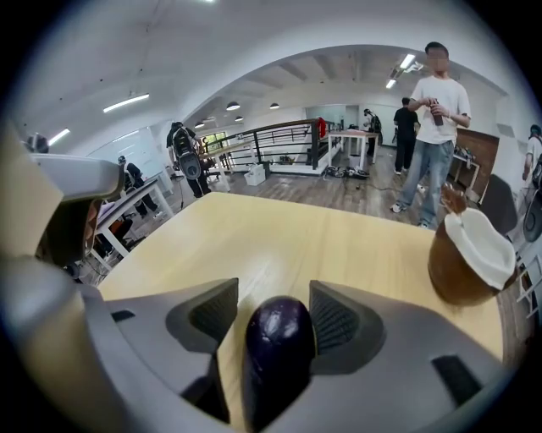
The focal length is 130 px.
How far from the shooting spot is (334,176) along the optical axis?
2.18m

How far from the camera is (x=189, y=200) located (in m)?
2.61

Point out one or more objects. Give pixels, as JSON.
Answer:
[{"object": "dark purple eggplant", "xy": [279, 339]}, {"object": "yellow table", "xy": [279, 238]}]

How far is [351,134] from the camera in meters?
1.92

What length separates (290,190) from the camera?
197.5 centimetres

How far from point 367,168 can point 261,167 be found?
2.36 metres

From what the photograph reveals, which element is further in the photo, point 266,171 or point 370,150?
point 370,150

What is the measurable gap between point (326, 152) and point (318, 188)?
195.7 cm

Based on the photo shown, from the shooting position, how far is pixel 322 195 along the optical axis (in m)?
1.70

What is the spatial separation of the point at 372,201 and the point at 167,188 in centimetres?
504.1

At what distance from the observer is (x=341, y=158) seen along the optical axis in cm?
325.6

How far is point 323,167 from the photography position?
243.6 centimetres

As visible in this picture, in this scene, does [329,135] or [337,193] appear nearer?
[337,193]

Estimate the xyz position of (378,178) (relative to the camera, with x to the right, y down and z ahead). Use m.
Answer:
(1.990, -0.751, 1.956)

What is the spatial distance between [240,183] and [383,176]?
2.95m

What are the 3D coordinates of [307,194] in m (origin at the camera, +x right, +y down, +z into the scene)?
(0.506, -0.341, 1.792)

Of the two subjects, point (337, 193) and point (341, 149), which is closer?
point (337, 193)

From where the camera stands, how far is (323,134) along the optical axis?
2.19 metres
